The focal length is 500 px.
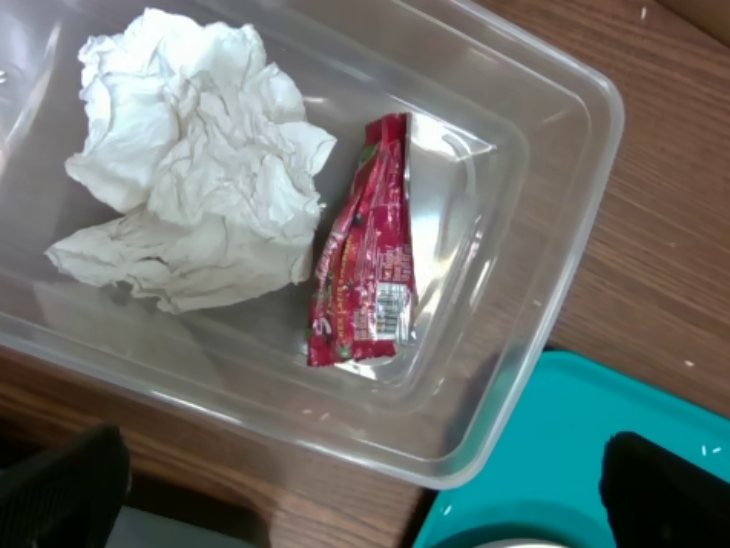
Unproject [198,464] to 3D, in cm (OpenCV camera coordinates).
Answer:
(-10.0, 11.4, 29.8)

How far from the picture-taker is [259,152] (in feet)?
0.818

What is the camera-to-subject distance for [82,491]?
0.265ft

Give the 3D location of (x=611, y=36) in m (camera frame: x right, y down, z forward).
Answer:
(0.158, -0.153, 0.317)

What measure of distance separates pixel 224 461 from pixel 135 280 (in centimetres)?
12.1

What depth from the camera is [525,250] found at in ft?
1.038

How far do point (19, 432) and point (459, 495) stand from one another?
0.266 meters

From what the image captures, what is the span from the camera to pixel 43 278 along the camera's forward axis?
0.907 ft

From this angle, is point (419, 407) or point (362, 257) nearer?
point (362, 257)

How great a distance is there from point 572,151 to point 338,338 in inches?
5.75

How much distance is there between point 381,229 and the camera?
26.3 cm

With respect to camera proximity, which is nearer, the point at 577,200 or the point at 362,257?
the point at 577,200

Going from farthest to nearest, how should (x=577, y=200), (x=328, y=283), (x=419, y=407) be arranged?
1. (x=419, y=407)
2. (x=328, y=283)
3. (x=577, y=200)

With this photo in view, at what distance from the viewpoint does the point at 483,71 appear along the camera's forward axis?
23.8cm

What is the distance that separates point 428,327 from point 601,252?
5.00 inches

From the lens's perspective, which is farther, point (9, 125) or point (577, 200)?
point (9, 125)

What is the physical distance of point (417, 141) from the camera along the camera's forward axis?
30.0 cm

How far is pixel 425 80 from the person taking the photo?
28.7 cm

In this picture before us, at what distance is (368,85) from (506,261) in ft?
0.446

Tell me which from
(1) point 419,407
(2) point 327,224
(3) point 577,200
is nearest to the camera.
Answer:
(3) point 577,200

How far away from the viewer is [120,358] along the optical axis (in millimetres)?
277

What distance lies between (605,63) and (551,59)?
0.153 metres

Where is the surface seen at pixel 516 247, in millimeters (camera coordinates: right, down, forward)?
(95, -16, 313)
